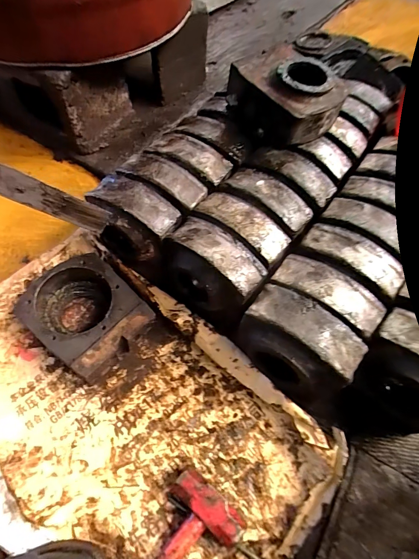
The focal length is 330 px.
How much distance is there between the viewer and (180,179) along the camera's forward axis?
54.8 cm

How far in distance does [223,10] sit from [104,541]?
1398 millimetres

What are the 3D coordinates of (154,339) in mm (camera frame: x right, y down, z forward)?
(-99, 109, 589)

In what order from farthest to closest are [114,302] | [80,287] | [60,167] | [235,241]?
1. [60,167]
2. [80,287]
3. [114,302]
4. [235,241]

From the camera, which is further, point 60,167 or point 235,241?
point 60,167

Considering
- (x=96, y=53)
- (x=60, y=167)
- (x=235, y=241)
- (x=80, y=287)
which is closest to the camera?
(x=235, y=241)

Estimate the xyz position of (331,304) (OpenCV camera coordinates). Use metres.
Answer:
(0.165, 0.033, 0.443)

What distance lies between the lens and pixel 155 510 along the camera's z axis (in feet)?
1.525

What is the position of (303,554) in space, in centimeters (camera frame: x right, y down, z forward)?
(13.0, 38.0, 45.2)

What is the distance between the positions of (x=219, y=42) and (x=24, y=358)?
104.4 cm

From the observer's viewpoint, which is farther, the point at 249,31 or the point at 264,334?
the point at 249,31

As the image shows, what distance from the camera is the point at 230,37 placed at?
102.5 centimetres

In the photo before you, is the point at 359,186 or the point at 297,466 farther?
the point at 359,186

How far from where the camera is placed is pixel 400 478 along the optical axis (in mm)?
491

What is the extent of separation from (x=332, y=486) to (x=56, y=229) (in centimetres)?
69.2

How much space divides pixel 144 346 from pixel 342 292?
343 millimetres

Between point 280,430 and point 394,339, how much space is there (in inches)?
8.90

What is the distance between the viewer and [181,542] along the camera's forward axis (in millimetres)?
423

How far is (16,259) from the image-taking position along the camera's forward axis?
2.203 feet

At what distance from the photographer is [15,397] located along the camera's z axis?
51.6cm

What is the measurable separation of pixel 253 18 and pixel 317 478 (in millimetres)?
1261

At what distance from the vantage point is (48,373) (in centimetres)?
54.4

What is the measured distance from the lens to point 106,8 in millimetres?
599
